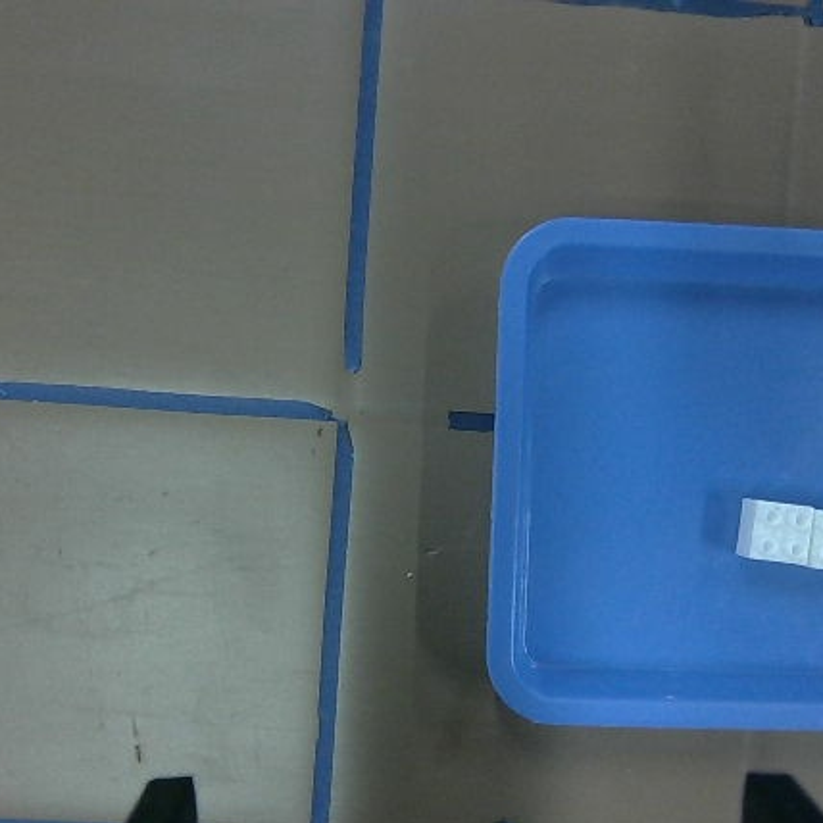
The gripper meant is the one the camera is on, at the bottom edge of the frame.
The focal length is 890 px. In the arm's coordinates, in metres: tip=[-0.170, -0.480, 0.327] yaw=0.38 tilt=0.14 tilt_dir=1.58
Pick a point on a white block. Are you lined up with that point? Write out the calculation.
White block: at (773, 533)
Where the gripper would land: (401, 581)
Offset right in the image ~ 0.203 m
Offset up in the image ~ 0.023 m
Image right, in the arm's axes = (cos(yaw), sin(yaw)) = (cos(0.38), sin(0.38)) = (0.929, 0.371)
Image up, in the arm's axes = (-sin(yaw), cos(yaw)) = (-0.371, 0.929)
Move = offset right * image right + offset up * image up = 0.203 * (0.929, 0.371) + 0.023 * (-0.371, 0.929) = (0.180, 0.097) m
New position = tip + move = (-0.170, -0.480) + (0.180, 0.097) = (0.010, -0.383) m
Length of the move = sqrt(0.180**2 + 0.097**2) = 0.204 m
Lined up (within 0.02 m)? 0.204 >= 0.02, so no
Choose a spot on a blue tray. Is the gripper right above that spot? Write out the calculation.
Blue tray: at (693, 370)
Where the gripper would land: (401, 581)
Offset right in the image ~ 0.167 m
Offset up in the image ~ 0.116 m
Image right, in the arm's axes = (cos(yaw), sin(yaw)) = (cos(0.38), sin(0.38)) = (0.929, 0.371)
Image up, in the arm's axes = (-sin(yaw), cos(yaw)) = (-0.371, 0.929)
Move = offset right * image right + offset up * image up = 0.167 * (0.929, 0.371) + 0.116 * (-0.371, 0.929) = (0.112, 0.170) m
New position = tip + move = (-0.170, -0.480) + (0.112, 0.170) = (-0.058, -0.310) m
Length of the move = sqrt(0.112**2 + 0.170**2) = 0.204 m
Lined up (within 0.02 m)? 0.204 >= 0.02, so no
